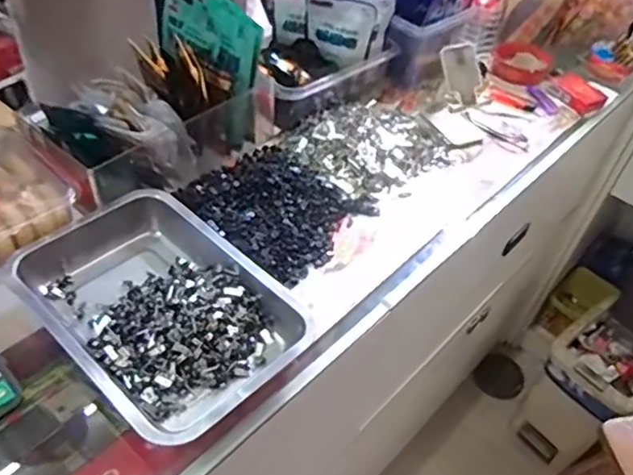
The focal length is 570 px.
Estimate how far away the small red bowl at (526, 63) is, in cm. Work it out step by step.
Opposite edges: (492, 63), (553, 63)
True size: about 11.2 cm
Size in pixels = 553 - 492 = 61 px
Distance = focal length * true size / size in pixels = 570 * 11.2 / 61 = 104.7 cm
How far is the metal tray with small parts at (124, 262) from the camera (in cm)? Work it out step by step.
Opposite edges: (86, 217), (245, 399)
True size: about 26.7 cm
Size in pixels = sqrt((245 - 86)^2 + (399 - 217)^2) = 242 px
Distance = focal length * true size / size in pixels = 570 * 26.7 / 242 = 62.9 cm
